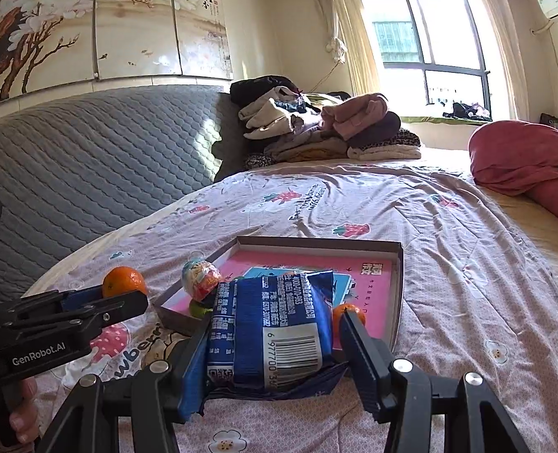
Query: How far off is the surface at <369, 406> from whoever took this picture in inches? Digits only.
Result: 2.5
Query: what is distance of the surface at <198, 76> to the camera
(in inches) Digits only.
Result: 58.1
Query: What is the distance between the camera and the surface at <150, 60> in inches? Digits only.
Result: 42.9
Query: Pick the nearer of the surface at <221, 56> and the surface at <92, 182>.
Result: surface at <92, 182>
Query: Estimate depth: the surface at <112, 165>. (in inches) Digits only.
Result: 30.8
